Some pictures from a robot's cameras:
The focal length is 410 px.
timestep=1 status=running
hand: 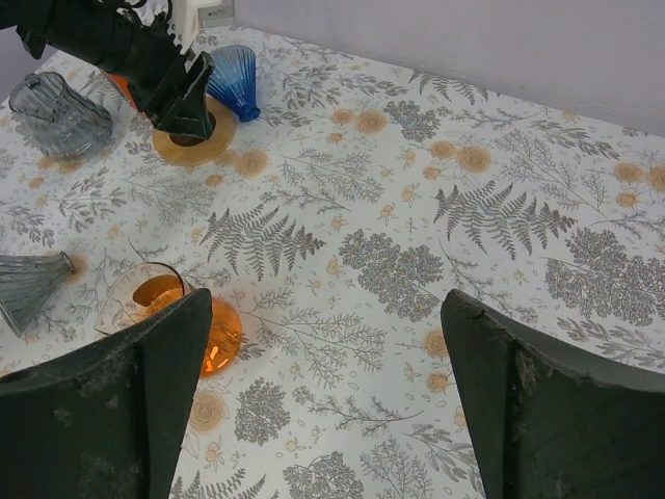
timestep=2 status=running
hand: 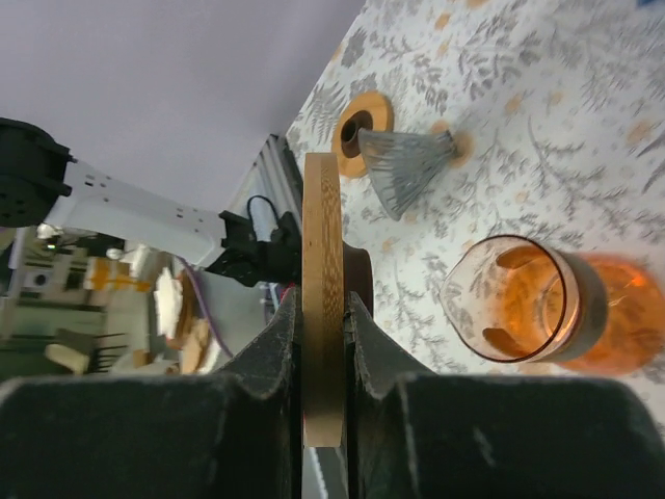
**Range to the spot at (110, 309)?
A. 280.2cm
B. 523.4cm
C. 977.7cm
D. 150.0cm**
B

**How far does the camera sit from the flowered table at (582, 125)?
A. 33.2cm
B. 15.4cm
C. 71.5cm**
A

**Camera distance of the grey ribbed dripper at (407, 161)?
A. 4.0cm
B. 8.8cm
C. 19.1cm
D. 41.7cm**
D

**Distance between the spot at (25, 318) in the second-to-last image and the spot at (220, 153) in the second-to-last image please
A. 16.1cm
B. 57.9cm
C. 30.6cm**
C

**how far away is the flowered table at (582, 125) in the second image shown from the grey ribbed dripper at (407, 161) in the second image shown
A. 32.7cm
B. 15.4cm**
B

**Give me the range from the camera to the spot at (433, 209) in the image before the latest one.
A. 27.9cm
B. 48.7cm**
B

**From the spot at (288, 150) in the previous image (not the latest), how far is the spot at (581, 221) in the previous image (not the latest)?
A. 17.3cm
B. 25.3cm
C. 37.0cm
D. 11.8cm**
C

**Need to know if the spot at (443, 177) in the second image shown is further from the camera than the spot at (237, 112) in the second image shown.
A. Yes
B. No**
B

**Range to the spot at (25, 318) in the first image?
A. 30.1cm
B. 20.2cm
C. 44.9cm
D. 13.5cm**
C

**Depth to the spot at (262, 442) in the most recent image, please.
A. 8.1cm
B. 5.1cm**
B

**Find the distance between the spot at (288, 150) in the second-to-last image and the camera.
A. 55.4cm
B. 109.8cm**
A

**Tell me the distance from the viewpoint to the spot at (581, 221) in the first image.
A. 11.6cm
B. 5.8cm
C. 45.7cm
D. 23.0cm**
C

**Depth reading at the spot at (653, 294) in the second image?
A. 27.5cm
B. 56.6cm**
A

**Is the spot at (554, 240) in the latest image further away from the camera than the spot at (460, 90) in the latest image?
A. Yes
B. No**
B

